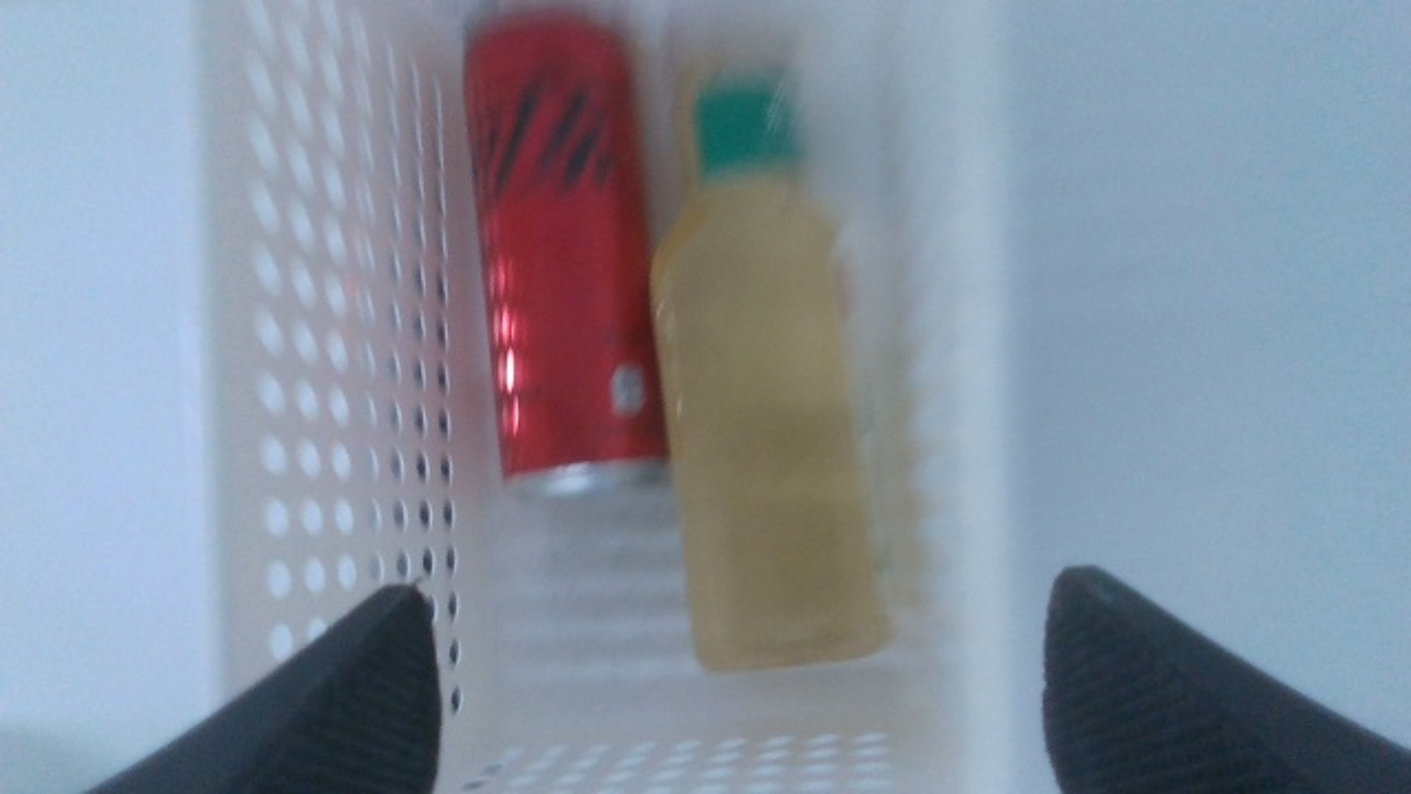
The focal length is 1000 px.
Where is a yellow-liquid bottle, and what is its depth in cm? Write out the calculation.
Position in the image: (768, 442)
Opposite edges: (720, 78), (796, 664)
Apparent size = √((796 - 720)² + (664 - 78)²) = 591 px
Physical size ≈ 16.6 cm
Distance from the camera = focal length · physical size / apparent size = 1000 · 16.6 / 591 = 28.1 cm
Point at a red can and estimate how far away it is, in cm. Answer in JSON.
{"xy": [561, 263], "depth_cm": 28.7}
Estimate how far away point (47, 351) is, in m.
0.357
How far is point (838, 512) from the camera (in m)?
0.274
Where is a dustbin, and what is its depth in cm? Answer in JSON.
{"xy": [331, 331], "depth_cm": 27.9}
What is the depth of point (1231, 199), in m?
0.343
